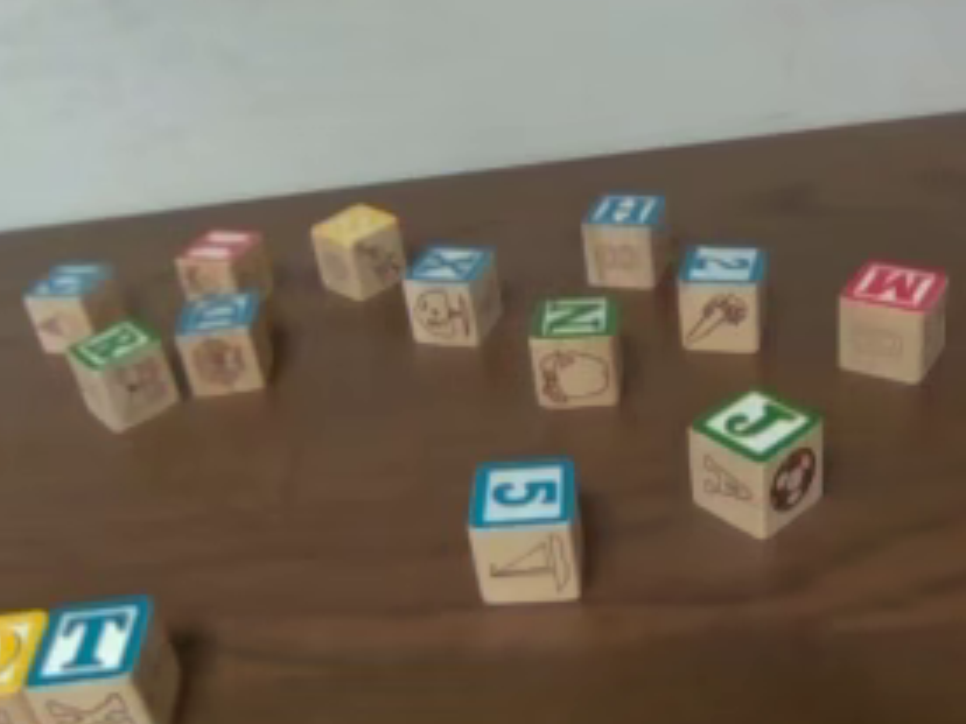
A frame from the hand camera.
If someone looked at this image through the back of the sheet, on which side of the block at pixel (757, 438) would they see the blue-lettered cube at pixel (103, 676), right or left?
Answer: Right.
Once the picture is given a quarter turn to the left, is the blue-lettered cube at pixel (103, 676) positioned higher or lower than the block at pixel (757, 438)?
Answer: Lower.
